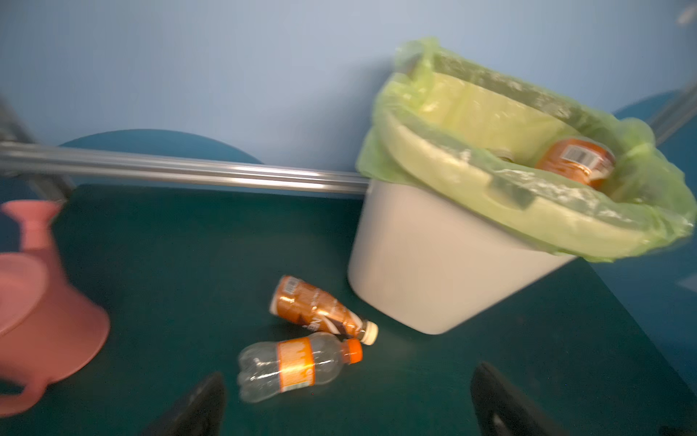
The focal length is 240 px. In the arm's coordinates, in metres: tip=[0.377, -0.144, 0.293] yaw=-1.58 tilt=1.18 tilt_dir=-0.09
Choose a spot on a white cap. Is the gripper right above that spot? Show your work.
White cap: pixel (370, 334)
Spot straight below the gripper: (296, 433)
Gap right in the picture: about 0.094 m
Gap up in the picture: about 0.108 m
Picture right, in the arm's axes = (cos(yaw), sin(yaw)) = (cos(-1.58), sin(-1.58)) = (-0.009, -1.000)
Picture up, in the arm's axes = (-sin(yaw), cos(yaw)) = (1.000, -0.009)
Move = gap right * picture right + gap up * picture up = 0.094 * (-0.009, -1.000) + 0.108 * (1.000, -0.009) = (0.107, -0.095) m
Target = tip + move = (0.377, -0.144) + (0.107, -0.095) = (0.484, -0.239) m
Length of the move = sqrt(0.107^2 + (-0.095)^2) = 0.143 m
Lined up (within 0.02 m)? 0.143 >= 0.02, so no
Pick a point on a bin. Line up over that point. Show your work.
Bin: pixel (426, 264)
Spot straight below the gripper: (296, 433)
Gap right in the picture: about 0.124 m
Gap up in the picture: about 0.138 m
Picture right, in the arm's axes = (cos(yaw), sin(yaw)) = (cos(-1.58), sin(-1.58)) = (-0.009, -1.000)
Picture up, in the arm's axes = (-sin(yaw), cos(yaw)) = (1.000, -0.009)
Move = gap right * picture right + gap up * picture up = 0.124 * (-0.009, -1.000) + 0.138 * (1.000, -0.009) = (0.137, -0.125) m
Target = tip + move = (0.377, -0.144) + (0.137, -0.125) = (0.514, -0.269) m
Length of the move = sqrt(0.137^2 + (-0.125)^2) = 0.185 m
Lined up before moving (within 0.02 m)? 0.185 >= 0.02, so no
